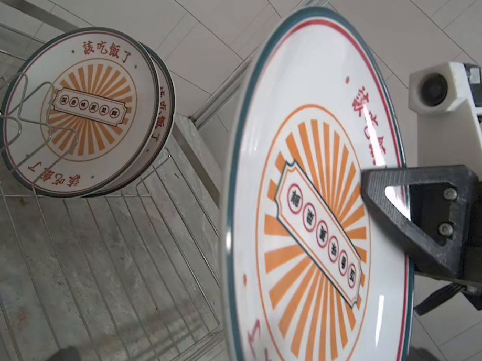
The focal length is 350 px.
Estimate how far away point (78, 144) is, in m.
0.371
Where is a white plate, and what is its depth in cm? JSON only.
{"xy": [81, 100], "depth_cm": 38.5}
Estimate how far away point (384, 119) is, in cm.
21.0
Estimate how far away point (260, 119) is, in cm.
11.3
